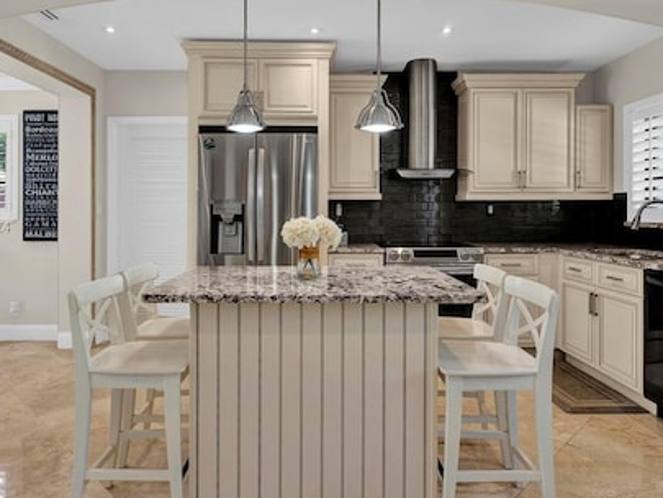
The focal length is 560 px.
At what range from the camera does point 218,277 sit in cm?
253

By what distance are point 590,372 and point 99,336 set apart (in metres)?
3.99

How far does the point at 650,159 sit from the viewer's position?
434cm

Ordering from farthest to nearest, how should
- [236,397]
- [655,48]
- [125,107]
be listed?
[125,107] > [655,48] > [236,397]

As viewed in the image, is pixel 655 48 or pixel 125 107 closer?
pixel 655 48

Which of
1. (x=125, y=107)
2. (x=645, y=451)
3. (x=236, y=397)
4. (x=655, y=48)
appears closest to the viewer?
(x=236, y=397)

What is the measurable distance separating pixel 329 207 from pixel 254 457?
130 inches

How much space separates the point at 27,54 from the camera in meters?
3.78

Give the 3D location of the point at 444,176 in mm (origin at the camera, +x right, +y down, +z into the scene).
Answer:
(991, -645, 4954)

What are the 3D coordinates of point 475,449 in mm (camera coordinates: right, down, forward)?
(739, 1028, 2951)

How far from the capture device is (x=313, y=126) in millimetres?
4306

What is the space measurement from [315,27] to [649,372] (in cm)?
309

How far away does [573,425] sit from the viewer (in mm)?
3303

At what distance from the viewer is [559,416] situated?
3.42 m

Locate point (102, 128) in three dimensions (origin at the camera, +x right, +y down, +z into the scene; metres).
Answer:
(-2.08, -1.09, 5.05)

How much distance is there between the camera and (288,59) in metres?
4.27

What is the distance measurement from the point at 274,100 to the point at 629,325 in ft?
9.48

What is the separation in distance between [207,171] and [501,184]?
250 cm

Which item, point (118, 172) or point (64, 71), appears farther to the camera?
point (118, 172)

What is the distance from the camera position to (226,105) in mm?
4245

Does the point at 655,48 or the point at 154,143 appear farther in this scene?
the point at 154,143

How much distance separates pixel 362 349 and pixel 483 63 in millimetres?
3636

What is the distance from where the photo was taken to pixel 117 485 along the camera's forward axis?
256 centimetres
